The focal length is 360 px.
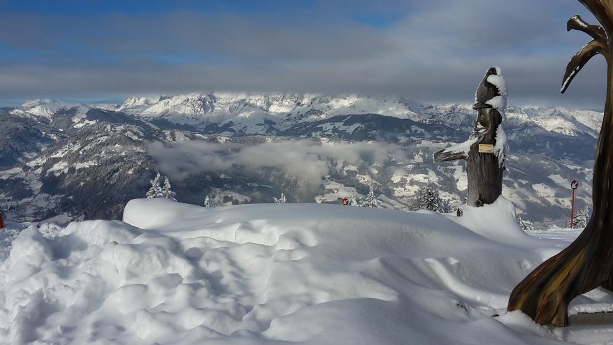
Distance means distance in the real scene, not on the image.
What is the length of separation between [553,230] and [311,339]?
15.4 m

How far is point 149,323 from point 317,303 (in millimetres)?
1665

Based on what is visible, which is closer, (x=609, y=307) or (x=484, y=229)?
(x=609, y=307)

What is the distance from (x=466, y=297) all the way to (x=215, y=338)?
122 inches

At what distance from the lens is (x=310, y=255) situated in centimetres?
448

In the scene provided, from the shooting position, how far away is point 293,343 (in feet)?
9.31

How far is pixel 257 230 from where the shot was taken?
5431 mm

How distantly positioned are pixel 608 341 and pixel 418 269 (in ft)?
6.28

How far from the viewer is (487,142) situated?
7808 millimetres

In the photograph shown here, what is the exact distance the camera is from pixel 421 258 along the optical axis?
4878 mm

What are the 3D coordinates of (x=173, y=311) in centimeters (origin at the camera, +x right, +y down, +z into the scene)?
(-138, 144, 368)

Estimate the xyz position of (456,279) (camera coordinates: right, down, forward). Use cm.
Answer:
(194, 138, 469)

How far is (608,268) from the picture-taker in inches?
148

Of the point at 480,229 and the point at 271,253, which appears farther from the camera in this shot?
the point at 480,229

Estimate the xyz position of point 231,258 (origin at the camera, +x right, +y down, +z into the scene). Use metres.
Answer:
(-1.01, 1.16, 4.81)

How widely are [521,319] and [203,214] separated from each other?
5.47 m

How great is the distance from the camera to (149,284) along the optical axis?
13.6 ft

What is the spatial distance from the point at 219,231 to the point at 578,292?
4535 mm

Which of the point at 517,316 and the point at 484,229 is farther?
the point at 484,229

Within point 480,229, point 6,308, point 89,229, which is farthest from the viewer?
point 480,229

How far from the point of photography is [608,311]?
3871 mm

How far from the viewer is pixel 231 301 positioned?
3.80m

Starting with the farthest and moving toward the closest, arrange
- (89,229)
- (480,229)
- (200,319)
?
(480,229)
(89,229)
(200,319)
